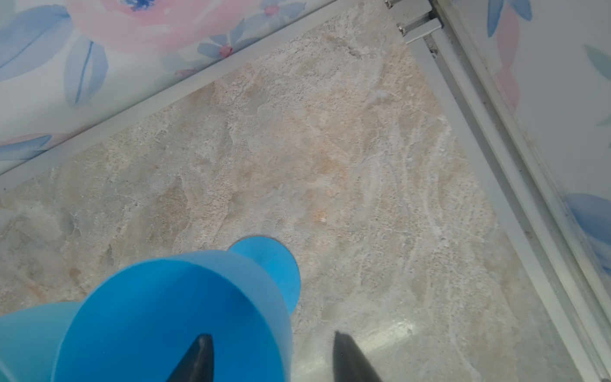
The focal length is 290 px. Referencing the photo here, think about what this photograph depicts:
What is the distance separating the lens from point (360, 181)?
26.3 cm

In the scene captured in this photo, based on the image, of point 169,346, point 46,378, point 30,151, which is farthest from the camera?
point 30,151

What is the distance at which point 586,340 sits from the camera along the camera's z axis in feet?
0.892

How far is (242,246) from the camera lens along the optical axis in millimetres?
257

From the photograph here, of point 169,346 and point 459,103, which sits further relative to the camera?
point 459,103

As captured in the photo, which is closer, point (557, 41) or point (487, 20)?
point (557, 41)

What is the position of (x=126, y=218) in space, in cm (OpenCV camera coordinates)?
(-17.3, 2.5, 26.3)

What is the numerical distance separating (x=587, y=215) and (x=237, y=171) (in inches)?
12.32

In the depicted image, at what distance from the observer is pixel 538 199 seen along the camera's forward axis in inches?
11.73

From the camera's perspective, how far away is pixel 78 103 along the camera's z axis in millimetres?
254

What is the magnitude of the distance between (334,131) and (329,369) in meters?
0.191

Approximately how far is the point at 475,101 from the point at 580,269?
0.170 meters

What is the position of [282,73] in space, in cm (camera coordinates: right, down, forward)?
(-2.3, -10.3, 27.1)

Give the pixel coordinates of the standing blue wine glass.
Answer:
[157, 329]

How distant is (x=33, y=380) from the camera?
0.319 ft

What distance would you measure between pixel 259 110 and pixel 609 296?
1.145 ft

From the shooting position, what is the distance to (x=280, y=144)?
0.266 meters

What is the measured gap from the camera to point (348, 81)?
0.885 ft
